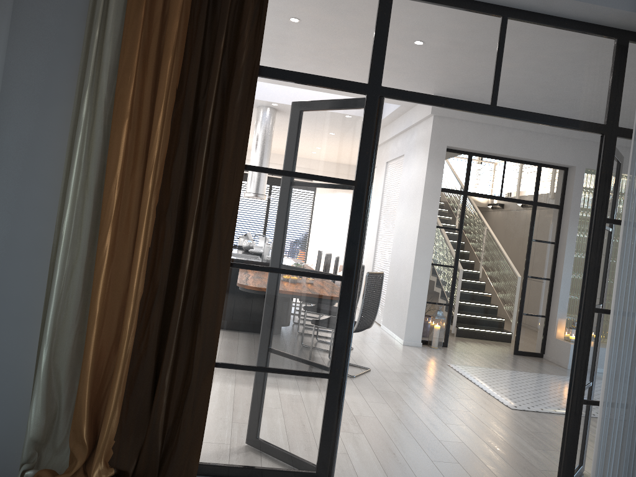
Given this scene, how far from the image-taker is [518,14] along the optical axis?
10.0 feet

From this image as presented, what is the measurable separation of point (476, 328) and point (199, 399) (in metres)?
6.93

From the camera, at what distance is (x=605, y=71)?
3.13 meters

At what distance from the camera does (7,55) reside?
8.25 ft

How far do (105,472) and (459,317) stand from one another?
723cm

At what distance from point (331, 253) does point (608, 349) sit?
59.7 inches

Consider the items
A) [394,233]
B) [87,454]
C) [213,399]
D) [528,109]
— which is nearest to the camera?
[87,454]

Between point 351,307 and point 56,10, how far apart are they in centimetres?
203

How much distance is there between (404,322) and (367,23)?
5091 mm

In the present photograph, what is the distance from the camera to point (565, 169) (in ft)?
25.4

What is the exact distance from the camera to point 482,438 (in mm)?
4013

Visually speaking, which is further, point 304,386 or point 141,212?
point 304,386

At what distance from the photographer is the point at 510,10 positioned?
3.05m

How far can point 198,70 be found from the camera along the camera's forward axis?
99.5 inches

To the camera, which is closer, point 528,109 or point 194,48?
point 194,48

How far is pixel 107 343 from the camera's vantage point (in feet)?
8.15

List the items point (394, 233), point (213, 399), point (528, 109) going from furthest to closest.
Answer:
point (394, 233) → point (528, 109) → point (213, 399)

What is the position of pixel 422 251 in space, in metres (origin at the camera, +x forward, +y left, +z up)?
(7.31, -1.39, -0.36)

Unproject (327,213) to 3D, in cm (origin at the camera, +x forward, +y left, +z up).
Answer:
(293, -5, 6)

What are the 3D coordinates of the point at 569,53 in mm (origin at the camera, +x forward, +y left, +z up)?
(3103, -1416, 960)

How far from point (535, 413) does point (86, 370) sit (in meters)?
3.94

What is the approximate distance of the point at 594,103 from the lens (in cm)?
312
